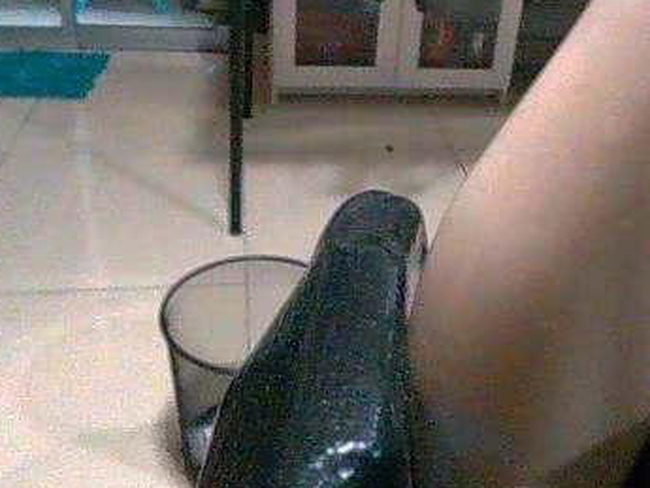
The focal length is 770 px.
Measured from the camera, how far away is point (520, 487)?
0.209 ft

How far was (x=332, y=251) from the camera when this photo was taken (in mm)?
70

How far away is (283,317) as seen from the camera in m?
0.07

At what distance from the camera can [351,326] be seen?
58 mm

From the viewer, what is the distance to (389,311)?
6.1 centimetres

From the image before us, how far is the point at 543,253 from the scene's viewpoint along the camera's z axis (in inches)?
2.24

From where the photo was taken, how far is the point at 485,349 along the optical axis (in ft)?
0.20

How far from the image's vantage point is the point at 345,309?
60 millimetres

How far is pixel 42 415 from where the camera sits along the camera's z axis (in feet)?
3.64
